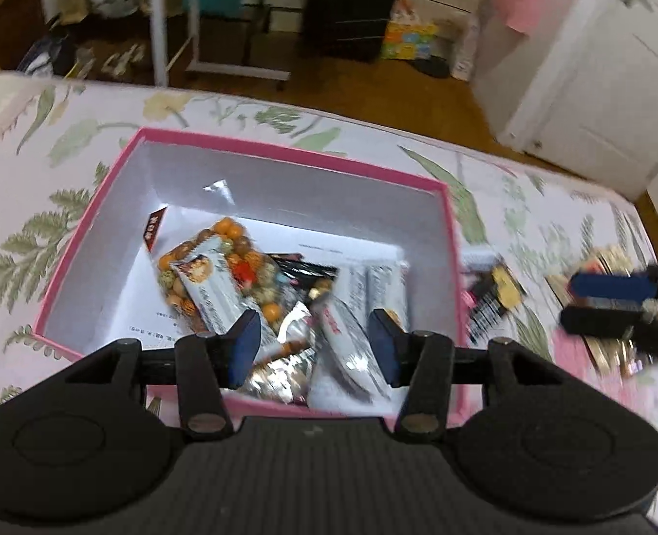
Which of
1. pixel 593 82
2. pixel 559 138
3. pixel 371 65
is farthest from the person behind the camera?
pixel 371 65

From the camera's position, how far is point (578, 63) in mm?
933

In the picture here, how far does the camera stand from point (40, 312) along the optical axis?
18.1cm

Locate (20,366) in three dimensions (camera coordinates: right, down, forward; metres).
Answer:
(-0.286, 0.102, 0.242)

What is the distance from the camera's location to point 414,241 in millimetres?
367

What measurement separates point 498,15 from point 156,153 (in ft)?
5.329

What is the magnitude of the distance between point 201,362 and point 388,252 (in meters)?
0.315

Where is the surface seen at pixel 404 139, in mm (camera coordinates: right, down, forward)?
(112, -186, 509)

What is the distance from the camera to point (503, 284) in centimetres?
37.5

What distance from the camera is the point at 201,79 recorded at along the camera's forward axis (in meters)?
1.133

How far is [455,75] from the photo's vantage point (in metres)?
1.548

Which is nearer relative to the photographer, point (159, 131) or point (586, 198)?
point (159, 131)

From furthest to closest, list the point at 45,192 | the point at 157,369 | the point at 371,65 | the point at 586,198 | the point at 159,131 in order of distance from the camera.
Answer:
the point at 371,65
the point at 586,198
the point at 45,192
the point at 159,131
the point at 157,369

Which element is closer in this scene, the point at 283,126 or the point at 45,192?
the point at 45,192

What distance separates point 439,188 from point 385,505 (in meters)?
0.301

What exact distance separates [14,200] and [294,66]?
4.071 feet

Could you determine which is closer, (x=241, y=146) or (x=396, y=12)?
(x=241, y=146)

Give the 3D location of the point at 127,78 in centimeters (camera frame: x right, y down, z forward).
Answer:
(-73.3, -67.5, 105.0)

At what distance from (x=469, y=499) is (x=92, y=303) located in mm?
300

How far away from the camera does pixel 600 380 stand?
1.167 feet

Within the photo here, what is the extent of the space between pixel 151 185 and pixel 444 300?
0.298 m

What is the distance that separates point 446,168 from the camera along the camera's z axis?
49.0cm

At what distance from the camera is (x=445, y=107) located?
1.379m
